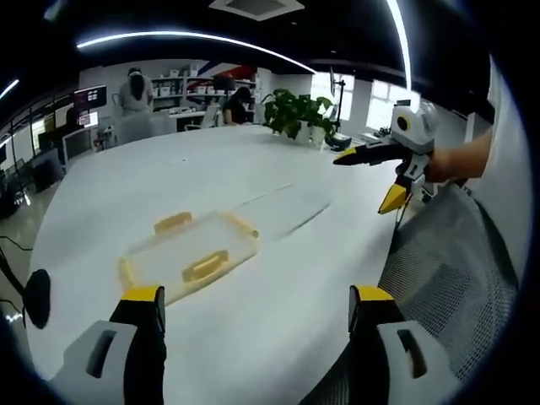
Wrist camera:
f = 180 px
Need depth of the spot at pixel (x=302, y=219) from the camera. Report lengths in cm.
~31.9 centimeters
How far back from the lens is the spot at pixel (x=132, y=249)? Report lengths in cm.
~20.7 centimeters
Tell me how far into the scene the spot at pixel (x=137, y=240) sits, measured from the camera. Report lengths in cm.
~22.4 centimeters
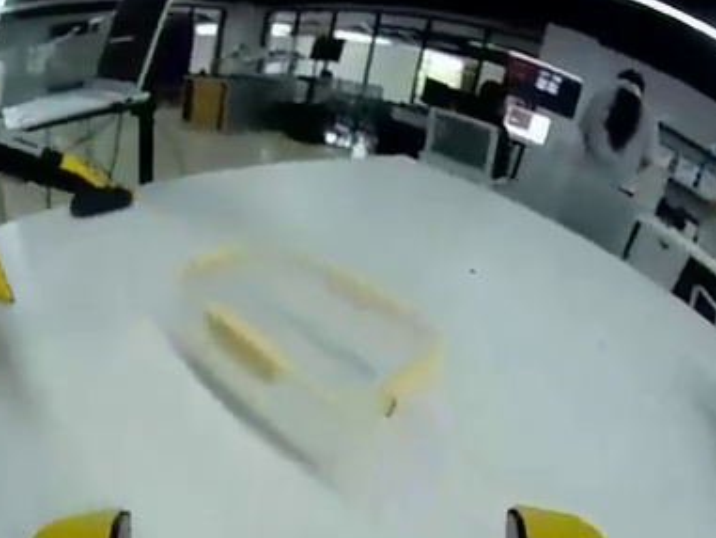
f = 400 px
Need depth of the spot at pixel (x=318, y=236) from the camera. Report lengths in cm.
~54.2 centimeters
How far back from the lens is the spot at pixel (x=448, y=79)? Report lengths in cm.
~482.6 centimeters
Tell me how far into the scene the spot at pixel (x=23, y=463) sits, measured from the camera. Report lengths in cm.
~16.2 centimeters
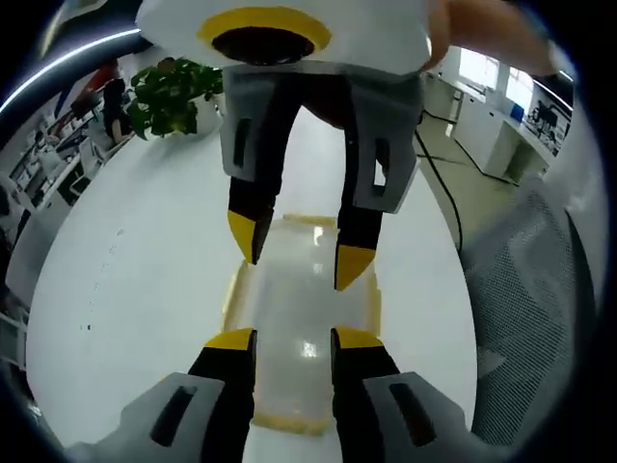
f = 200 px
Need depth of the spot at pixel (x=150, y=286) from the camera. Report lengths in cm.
~23.3 centimeters
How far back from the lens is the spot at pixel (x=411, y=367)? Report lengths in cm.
~15.9 centimeters
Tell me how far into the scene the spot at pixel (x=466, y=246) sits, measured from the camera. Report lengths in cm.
~22.8 centimeters
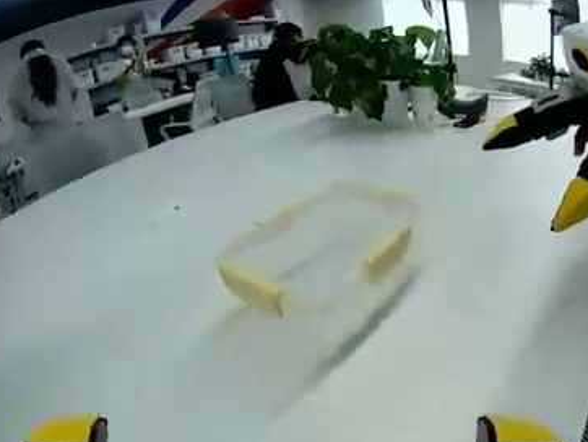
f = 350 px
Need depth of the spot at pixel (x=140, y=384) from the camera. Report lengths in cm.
~24.1 centimeters
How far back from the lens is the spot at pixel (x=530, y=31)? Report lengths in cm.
~379.1 centimeters
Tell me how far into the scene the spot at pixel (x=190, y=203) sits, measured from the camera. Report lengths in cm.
~55.9 centimeters
